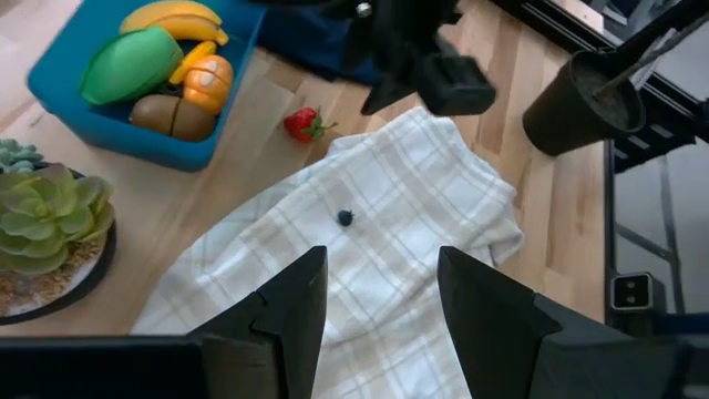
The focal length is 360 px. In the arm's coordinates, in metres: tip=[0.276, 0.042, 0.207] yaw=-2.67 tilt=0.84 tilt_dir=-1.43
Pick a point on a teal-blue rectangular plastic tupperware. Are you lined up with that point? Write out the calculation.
Teal-blue rectangular plastic tupperware: pixel (67, 94)
Where the gripper would land if lowered straight down: (279, 329)
Gap right in the picture ≈ -0.184 m
Gap up in the picture ≈ 0.161 m
Picture right, in the arm's axes = (cos(yaw), sin(yaw)) = (cos(-2.67), sin(-2.67)) = (-0.891, -0.454)
Picture up, in the arm's axes = (-sin(yaw), cos(yaw)) = (0.454, -0.891)
Move = gap right · picture right + gap up · picture up = -0.184 · (-0.891, -0.454) + 0.161 · (0.454, -0.891) = (0.237, -0.060) m
Target = tip + move = (0.276, 0.042) + (0.237, -0.060) = (0.513, -0.018) m
Length of the move = √(0.237² + (-0.060)²) = 0.244 m
Lined up (within 0.02 m)? 0.244 ≥ 0.02, so no
